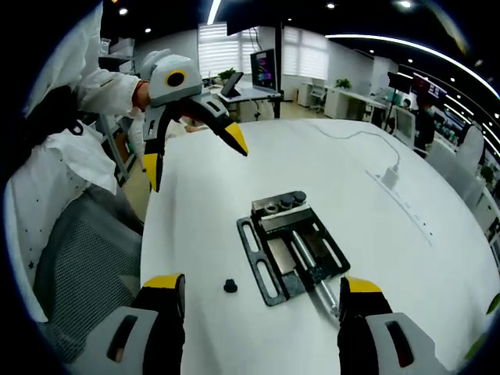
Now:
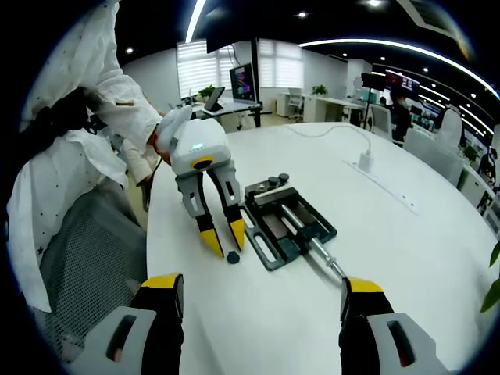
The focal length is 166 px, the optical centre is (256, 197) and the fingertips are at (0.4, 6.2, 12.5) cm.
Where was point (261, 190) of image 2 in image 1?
[270, 210]
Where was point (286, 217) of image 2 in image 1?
[296, 246]
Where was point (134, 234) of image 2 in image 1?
[130, 240]
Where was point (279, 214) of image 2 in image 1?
[288, 239]
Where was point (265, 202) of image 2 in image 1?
[273, 227]
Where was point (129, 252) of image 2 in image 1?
[125, 259]
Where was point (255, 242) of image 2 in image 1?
[257, 271]
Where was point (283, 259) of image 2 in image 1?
[286, 297]
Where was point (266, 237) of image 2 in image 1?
[269, 266]
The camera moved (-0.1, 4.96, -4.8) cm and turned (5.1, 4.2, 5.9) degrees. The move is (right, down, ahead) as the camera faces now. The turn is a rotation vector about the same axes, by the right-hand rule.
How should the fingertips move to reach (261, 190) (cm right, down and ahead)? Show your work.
In image 1: (270, 210)
Lens distortion: small
With the camera's turn undone = (270, 210) rotated by (-5.1, -4.2, -5.9) degrees = (260, 224)
Disparity in y = 224 - 190 = 34 px
Pixels from centre = 224 - 197 = 27 px
Depth = (focal length * move down - pixels from centre * move ahead) / disparity = (166 * 4.96 - 27 * (-4.8)) / 34 = (823.36 - (-129.6)) / 34 = 952.96 / 34 = 28.0 cm
Right of the camera = (x - centre x) * depth / focal length = (261 - 256) * 28.0 / 166 = 0.8 cm
Down from the camera = (y - centre y) * depth / focal length = (190 - 197) * 28.0 / 166 = -1.2 cm
From the fingertips = (right, down, depth) - fingertips = (0.8, -1.2, 28.0) - (0.4, 6.2, 12.5) = (0.4, -7.4, 15.5) cm
Between the fingers? no
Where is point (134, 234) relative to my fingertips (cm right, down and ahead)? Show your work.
In image 1: (130, 240)
Lens distortion: too large to triangulate
Depth by eye: about 24.9 cm
Right of the camera: about -23.3 cm
Down from the camera: about 7.1 cm
From the fingertips = (right, down, depth) - fingertips = (-23.3, 7.1, 24.9) - (0.4, 6.2, 12.5) = (-23.7, 0.9, 12.4) cm
Between the fingers? no
